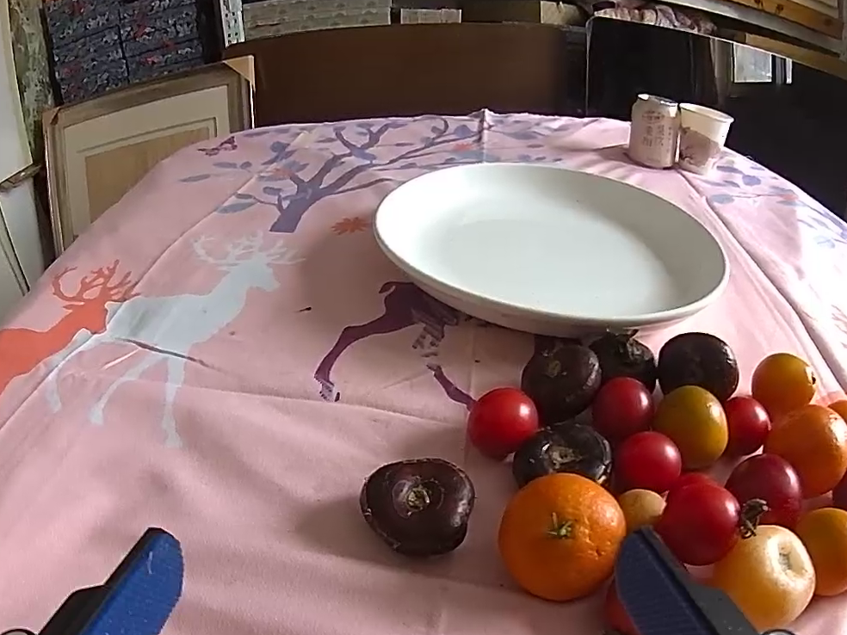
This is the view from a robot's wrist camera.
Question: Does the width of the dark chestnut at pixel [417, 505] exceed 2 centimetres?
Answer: Yes.

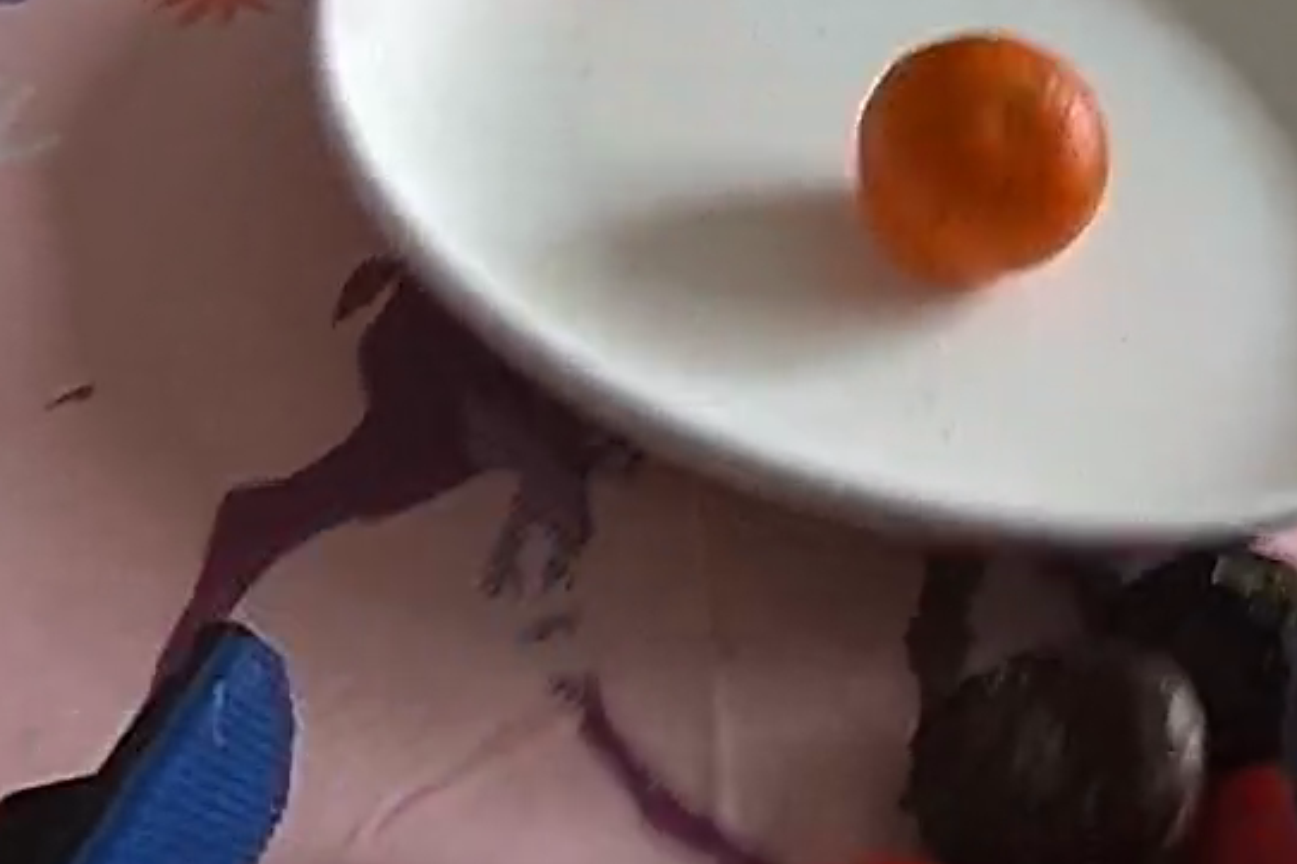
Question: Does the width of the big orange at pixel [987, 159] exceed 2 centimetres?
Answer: Yes.

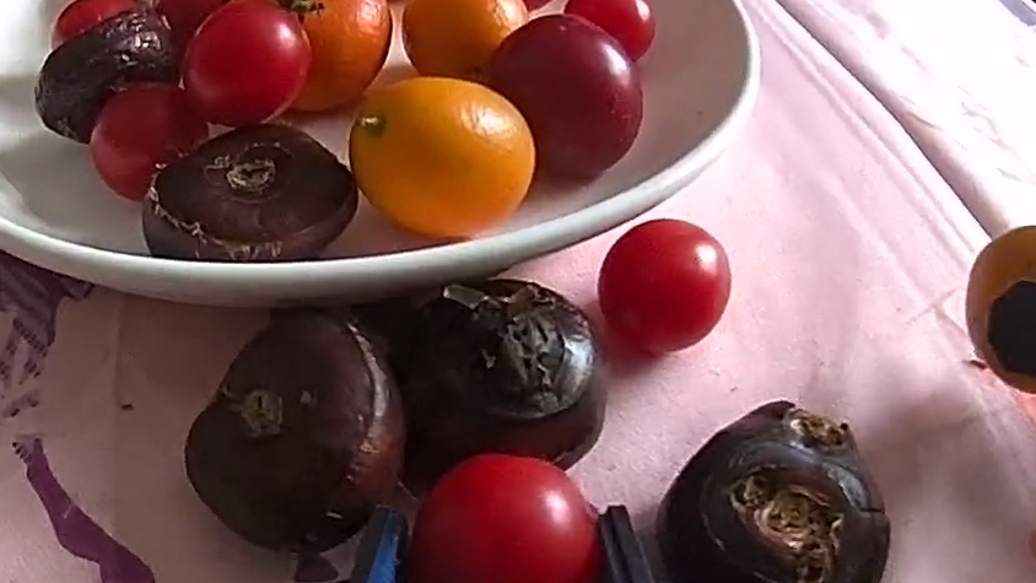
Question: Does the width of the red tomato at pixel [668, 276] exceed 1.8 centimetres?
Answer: Yes.

